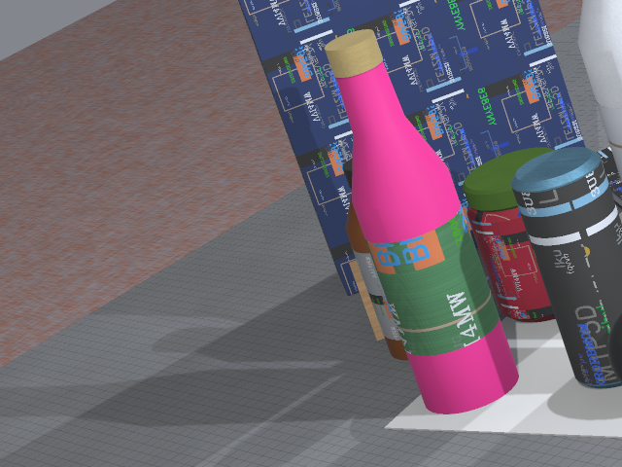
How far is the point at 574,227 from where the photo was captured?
129.0cm

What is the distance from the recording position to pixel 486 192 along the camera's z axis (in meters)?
1.422

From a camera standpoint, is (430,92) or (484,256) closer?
(484,256)

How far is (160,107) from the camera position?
5233mm

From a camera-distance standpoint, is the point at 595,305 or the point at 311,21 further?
the point at 311,21

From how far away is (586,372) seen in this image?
132.8cm

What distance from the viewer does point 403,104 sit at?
1.570 meters

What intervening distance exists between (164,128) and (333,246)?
3.487m

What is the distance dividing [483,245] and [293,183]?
9.703ft

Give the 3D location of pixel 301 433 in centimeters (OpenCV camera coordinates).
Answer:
(-0.6, 12.3, 142.0)

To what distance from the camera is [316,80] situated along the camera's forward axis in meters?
1.557

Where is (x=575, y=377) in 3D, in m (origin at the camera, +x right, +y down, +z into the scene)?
(0.155, 0.084, 1.344)

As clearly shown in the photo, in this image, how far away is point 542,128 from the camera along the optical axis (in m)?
1.587

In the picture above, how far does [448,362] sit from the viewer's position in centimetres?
135.5

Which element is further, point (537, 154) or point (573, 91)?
point (573, 91)

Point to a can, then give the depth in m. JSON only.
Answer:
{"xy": [575, 252], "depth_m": 1.295}

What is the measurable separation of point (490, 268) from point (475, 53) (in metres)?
0.184

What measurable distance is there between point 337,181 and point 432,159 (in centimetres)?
25.3
